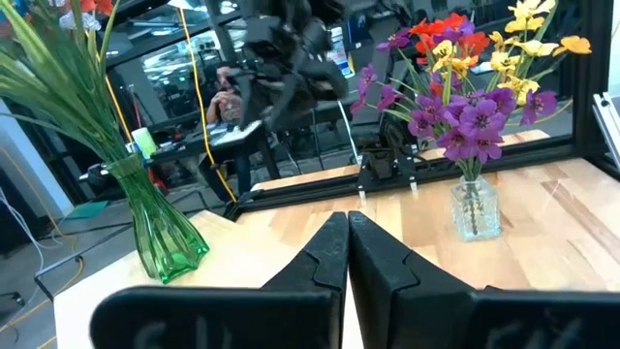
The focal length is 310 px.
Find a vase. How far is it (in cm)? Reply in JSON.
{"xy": [170, 245], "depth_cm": 31.3}
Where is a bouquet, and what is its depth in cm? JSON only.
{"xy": [457, 114], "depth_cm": 33.6}
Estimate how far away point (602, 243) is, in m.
0.387
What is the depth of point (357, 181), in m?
0.702
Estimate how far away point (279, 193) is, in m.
0.787
